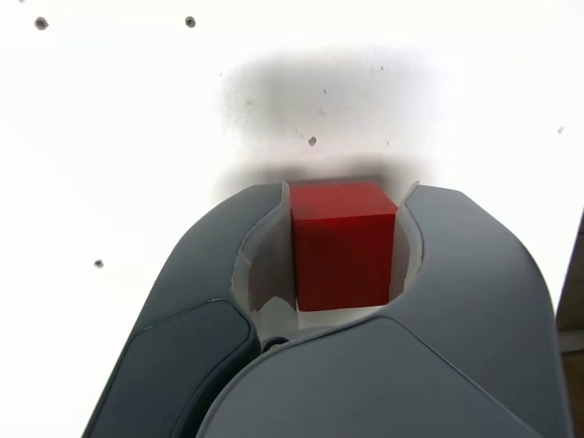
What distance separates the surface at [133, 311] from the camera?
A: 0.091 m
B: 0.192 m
B
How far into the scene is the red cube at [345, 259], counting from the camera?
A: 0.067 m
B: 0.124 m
B
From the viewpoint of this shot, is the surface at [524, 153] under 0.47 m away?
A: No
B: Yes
B
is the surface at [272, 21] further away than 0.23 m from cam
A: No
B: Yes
A
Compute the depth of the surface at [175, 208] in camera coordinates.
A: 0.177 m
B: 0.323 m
A
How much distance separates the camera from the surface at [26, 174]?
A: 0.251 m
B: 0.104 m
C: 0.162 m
C
